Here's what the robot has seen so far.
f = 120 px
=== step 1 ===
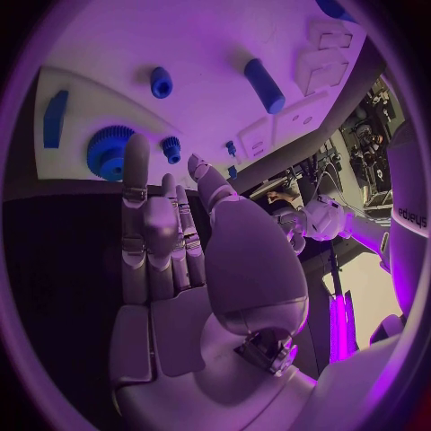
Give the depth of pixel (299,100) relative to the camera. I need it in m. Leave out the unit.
0.13
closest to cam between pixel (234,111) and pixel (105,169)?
pixel (105,169)
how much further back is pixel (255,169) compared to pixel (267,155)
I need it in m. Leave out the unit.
0.07
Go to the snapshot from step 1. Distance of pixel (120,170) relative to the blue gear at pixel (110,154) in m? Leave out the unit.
0.02
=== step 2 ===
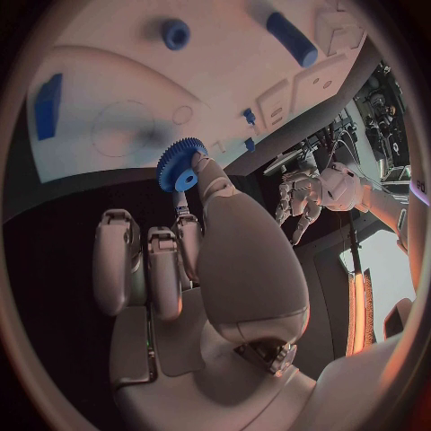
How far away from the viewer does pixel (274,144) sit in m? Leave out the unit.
0.37
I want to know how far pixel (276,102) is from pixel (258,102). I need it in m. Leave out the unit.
0.03
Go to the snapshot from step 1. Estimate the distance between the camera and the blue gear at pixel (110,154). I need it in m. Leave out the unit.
0.08
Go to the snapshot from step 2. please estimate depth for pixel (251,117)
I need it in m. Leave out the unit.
0.15
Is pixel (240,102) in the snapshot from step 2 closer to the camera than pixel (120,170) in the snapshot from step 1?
No
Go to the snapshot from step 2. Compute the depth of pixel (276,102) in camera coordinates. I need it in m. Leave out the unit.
0.14
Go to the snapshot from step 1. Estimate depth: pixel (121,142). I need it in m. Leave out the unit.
0.08
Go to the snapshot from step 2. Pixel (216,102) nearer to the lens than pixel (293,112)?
Yes
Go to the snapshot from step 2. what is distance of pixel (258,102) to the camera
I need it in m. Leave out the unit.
0.14
